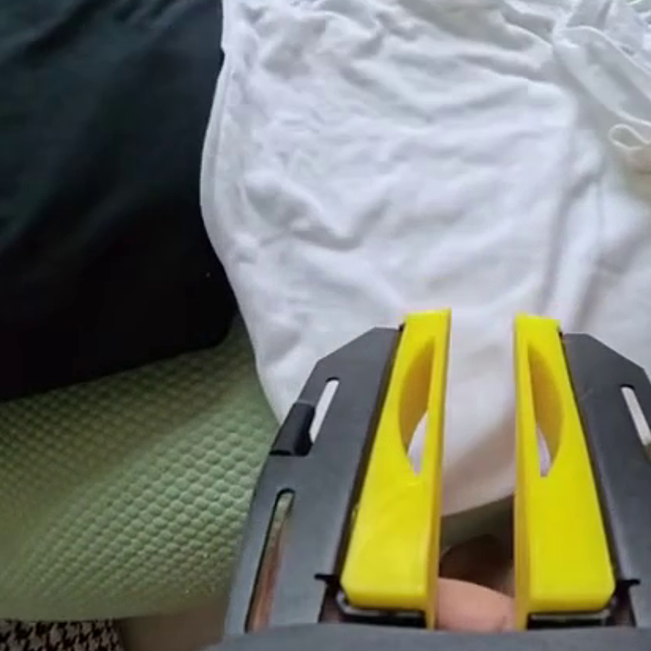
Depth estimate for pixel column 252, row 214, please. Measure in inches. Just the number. 9
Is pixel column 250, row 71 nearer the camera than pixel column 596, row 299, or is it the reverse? pixel column 596, row 299
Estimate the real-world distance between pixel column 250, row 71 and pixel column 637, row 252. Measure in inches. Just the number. 11
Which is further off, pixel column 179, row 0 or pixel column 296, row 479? pixel column 179, row 0
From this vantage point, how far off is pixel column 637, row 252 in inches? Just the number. 9
